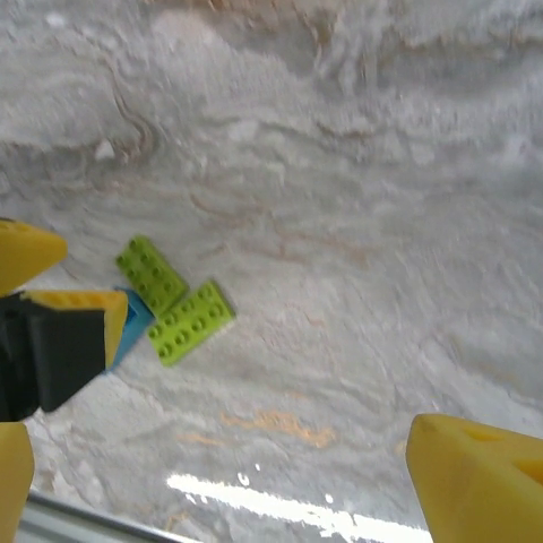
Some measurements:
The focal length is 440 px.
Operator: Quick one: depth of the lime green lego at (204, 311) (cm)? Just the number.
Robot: 30.4
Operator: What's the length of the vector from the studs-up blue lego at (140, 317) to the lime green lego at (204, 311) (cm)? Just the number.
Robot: 4.7
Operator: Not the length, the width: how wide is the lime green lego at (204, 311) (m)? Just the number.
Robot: 0.032
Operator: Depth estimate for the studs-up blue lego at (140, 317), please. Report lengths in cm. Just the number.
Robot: 31.7
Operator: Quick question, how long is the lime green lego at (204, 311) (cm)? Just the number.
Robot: 6.3
